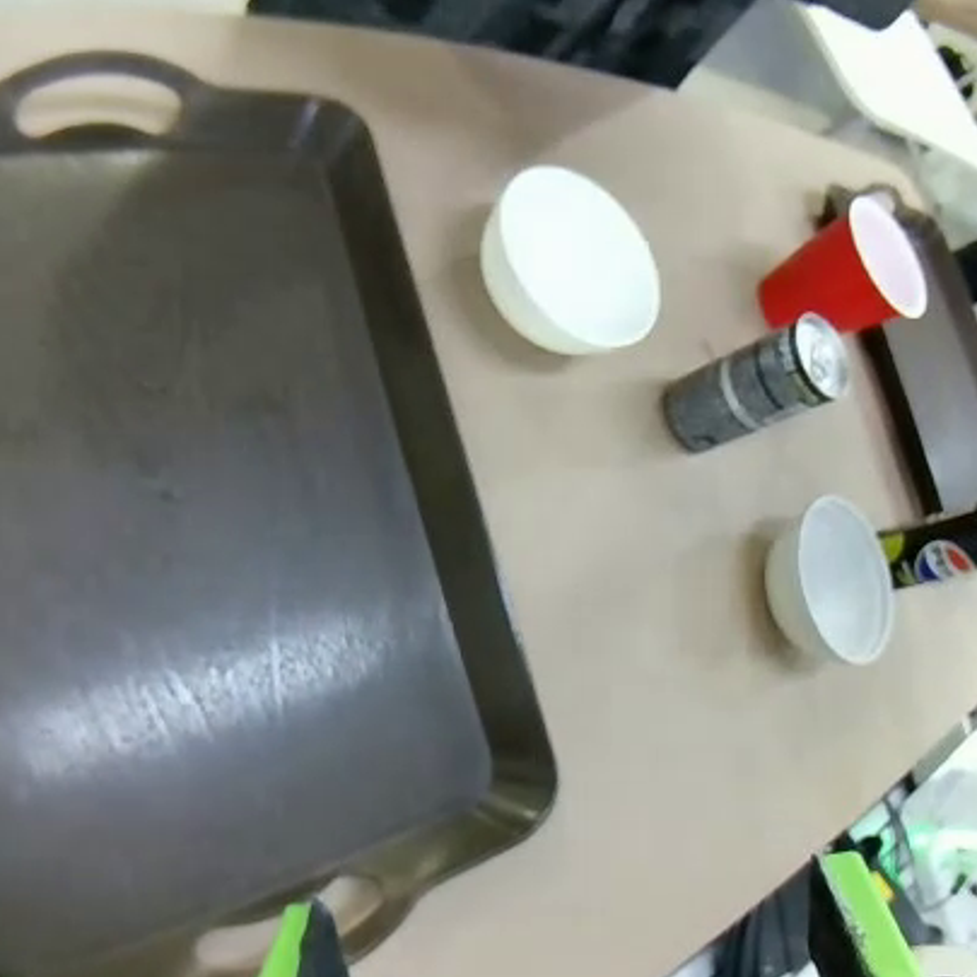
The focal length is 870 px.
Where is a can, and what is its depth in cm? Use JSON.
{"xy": [792, 370], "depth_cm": 49.0}
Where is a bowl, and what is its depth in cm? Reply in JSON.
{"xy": [568, 261], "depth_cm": 49.5}
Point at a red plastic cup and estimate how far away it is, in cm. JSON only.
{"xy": [857, 273], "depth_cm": 58.4}
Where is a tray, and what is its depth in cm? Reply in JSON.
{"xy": [182, 647], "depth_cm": 35.1}
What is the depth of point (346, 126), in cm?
42.5
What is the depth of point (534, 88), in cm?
57.5
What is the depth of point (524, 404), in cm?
50.8
